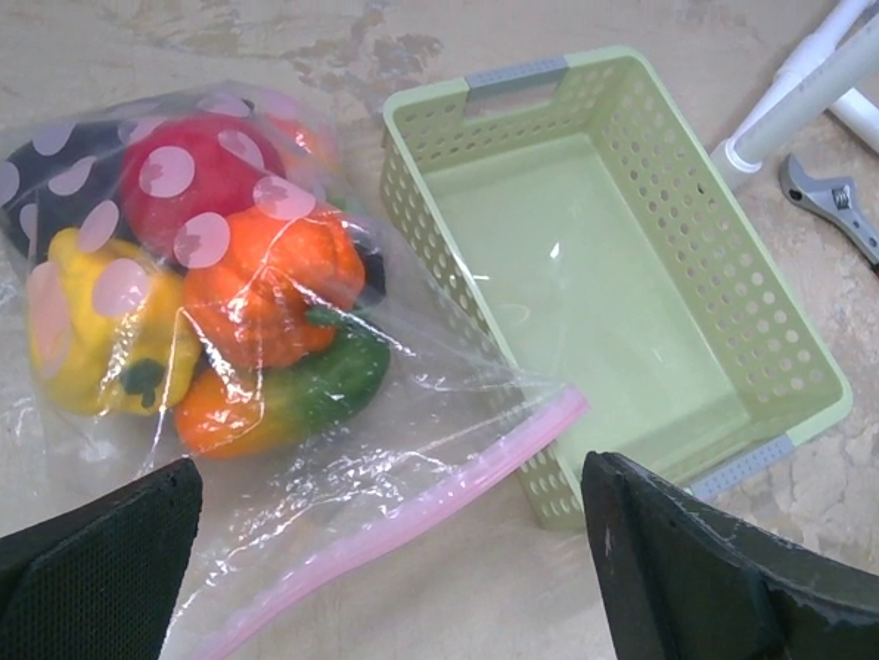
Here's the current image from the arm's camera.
Query: you're the gripper. is the pink zipper less than 8.6 cm from your fingertips?
Result: No.
